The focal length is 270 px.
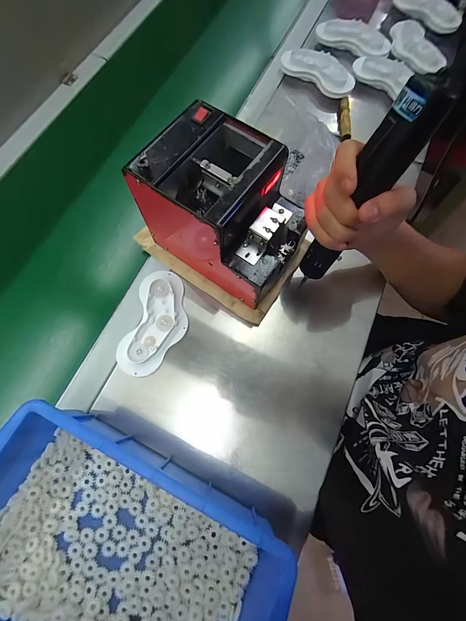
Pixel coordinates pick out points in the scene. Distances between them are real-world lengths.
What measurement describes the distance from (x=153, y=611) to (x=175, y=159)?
1.524ft

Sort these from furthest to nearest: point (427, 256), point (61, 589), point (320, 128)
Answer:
point (320, 128), point (427, 256), point (61, 589)

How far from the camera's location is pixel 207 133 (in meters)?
0.289

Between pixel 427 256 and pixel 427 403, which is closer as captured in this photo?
pixel 427 403

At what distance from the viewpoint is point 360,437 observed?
35.9 centimetres

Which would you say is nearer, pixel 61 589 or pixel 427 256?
pixel 61 589

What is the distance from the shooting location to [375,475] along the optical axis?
0.947 feet

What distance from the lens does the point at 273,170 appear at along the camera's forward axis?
285 millimetres

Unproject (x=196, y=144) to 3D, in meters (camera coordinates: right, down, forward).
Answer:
(-0.039, -0.173, 0.281)

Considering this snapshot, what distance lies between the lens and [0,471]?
0.897 ft

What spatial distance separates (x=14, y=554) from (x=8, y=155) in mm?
708

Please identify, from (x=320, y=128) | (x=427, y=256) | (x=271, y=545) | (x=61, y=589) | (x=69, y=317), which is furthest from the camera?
(x=69, y=317)

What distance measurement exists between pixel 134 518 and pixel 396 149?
447 millimetres

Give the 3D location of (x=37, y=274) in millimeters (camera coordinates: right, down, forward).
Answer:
(-723, -132, 994)

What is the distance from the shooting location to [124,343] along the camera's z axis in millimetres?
360

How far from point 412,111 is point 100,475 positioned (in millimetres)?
454

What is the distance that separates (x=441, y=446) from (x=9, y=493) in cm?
44.3

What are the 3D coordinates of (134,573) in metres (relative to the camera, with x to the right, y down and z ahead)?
(-0.105, 0.281, 0.288)

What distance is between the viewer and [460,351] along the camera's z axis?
272 millimetres

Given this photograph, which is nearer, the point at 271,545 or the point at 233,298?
the point at 271,545

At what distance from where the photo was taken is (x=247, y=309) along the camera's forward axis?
375mm

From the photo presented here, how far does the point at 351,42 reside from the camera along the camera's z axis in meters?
0.547

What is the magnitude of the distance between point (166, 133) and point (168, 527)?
42.8cm
